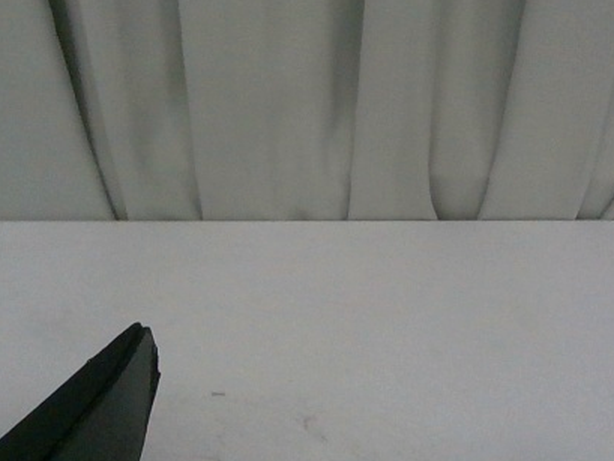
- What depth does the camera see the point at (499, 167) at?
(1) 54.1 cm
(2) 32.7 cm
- (1) 54.1 cm
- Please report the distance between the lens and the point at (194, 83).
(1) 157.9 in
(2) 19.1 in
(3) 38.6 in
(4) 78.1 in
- (2) 19.1 in
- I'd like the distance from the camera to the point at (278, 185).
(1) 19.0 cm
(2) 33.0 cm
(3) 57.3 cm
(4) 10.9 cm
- (3) 57.3 cm
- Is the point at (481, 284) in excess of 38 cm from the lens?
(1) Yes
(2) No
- (1) Yes
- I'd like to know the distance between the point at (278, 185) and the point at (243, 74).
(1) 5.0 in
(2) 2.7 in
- (1) 5.0 in
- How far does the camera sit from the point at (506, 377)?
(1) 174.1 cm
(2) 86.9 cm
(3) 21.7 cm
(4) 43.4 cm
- (4) 43.4 cm
